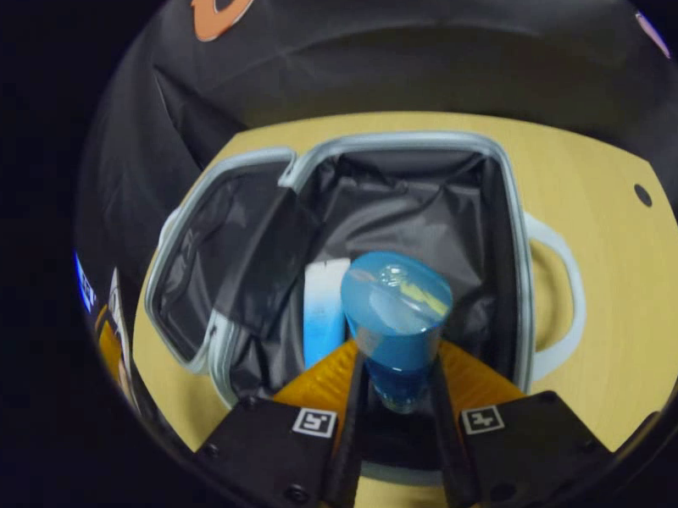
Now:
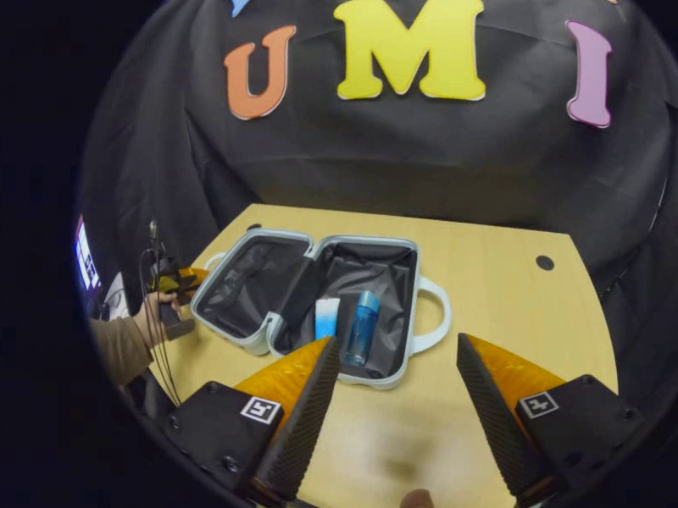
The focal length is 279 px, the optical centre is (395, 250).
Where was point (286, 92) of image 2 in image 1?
out of view
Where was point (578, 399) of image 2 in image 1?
on the gripper
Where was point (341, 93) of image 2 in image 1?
out of view
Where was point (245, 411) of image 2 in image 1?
on the gripper
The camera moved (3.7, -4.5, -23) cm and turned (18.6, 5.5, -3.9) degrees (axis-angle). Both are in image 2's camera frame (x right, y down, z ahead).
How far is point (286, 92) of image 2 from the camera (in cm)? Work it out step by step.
Match in image 1: out of view, so can't triangulate
Depth: about 61.6 cm
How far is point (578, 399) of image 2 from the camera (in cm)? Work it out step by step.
Match in image 1: it moves with the camera, so can't triangulate
Depth: about 6.5 cm
